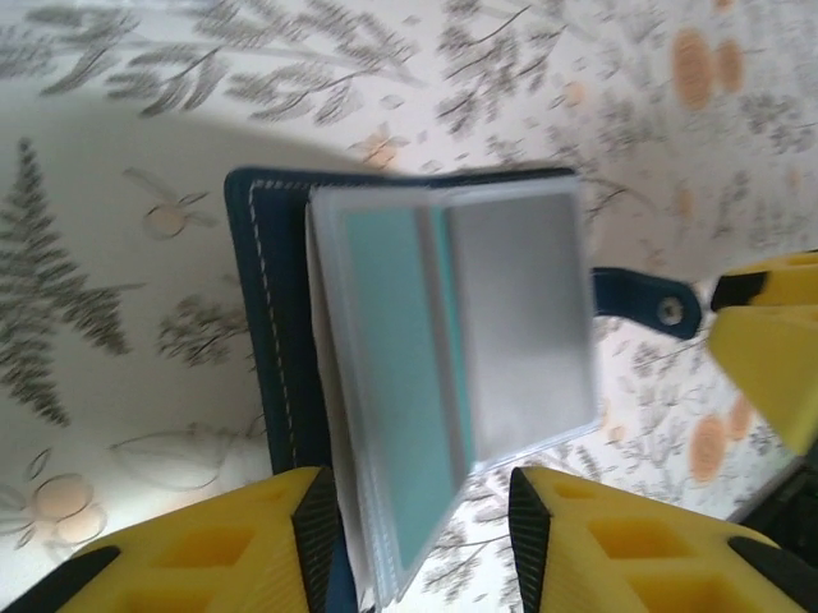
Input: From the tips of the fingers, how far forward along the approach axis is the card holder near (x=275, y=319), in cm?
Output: 2.7 cm along the approach axis.
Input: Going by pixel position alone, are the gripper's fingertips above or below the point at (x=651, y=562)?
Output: The gripper's fingertips appear above the point at (x=651, y=562) in the camera image.
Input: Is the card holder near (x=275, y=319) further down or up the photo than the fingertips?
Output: In the photo, the card holder near (x=275, y=319) appears further up.
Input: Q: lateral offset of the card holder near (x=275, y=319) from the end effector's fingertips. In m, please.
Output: That's 0.032 m left.
